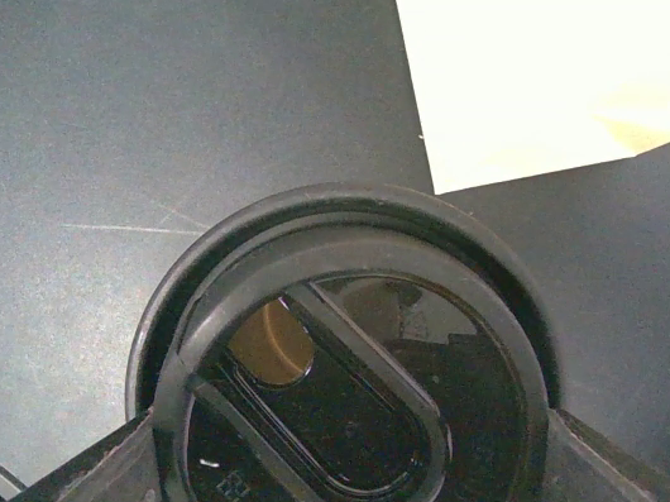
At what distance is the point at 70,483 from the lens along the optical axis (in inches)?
2.64

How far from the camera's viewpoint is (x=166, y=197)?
0.25 metres

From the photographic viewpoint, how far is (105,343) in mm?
249

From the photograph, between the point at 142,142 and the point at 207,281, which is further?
the point at 142,142

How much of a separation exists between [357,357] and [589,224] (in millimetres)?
218

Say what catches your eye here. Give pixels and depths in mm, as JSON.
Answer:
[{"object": "takeout coffee", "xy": [357, 383], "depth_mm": 88}]

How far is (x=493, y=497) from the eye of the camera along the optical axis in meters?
0.09

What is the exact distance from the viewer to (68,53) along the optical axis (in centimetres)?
25.4

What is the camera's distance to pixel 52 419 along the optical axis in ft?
0.81

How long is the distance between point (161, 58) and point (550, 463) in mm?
251

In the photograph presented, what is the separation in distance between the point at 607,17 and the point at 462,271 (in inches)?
9.84

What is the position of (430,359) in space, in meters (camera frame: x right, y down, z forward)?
(0.017, 0.019, 0.087)

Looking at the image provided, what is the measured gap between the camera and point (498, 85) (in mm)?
257

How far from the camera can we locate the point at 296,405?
8.8cm

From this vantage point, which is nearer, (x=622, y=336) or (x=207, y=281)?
(x=207, y=281)

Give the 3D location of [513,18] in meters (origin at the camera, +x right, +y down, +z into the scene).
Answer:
(0.093, -0.121, 0.258)

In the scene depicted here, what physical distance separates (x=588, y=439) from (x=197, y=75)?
0.792ft

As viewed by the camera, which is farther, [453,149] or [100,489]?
[453,149]
